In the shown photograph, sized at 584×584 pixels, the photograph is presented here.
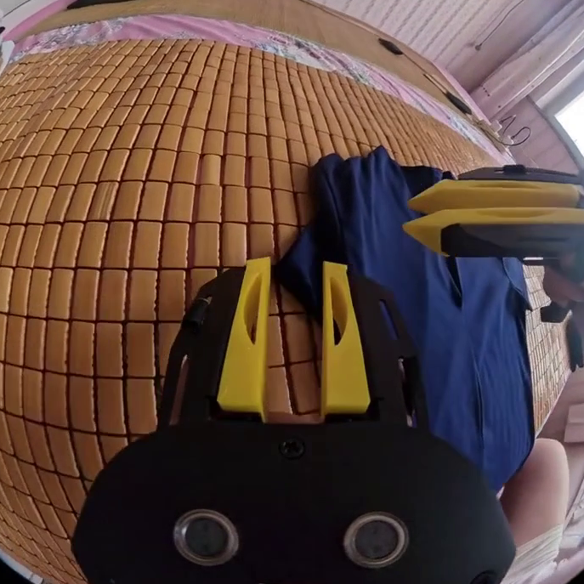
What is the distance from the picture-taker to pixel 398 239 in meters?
0.266

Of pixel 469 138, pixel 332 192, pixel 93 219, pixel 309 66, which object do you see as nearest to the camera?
pixel 93 219

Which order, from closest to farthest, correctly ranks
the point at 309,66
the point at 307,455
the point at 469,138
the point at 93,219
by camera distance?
the point at 307,455, the point at 93,219, the point at 309,66, the point at 469,138

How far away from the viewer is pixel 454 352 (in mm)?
251

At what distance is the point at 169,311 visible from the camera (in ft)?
0.550

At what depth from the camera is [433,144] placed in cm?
40.9

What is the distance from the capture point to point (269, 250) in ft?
0.672

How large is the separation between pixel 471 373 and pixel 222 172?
385 mm

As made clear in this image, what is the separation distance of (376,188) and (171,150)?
244 millimetres

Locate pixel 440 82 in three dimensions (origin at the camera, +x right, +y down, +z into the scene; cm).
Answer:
(76.2, -104.3, 74.9)

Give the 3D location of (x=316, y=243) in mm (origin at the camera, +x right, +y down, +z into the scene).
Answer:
(23, -45, 216)

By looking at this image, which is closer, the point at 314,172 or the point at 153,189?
the point at 153,189

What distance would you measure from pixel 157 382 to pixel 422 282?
28.8 cm

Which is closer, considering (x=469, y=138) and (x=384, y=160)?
(x=384, y=160)

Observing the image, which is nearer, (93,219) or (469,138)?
(93,219)

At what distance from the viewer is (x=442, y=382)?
9.15 inches

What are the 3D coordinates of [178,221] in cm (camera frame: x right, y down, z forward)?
(-9.8, -5.7, 18.3)

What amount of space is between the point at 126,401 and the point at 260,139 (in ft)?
0.929

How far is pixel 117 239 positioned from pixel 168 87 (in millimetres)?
223

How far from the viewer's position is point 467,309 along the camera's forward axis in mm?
285

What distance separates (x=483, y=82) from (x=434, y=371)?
2356 mm

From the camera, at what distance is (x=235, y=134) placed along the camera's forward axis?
0.226 meters

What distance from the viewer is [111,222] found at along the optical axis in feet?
0.534
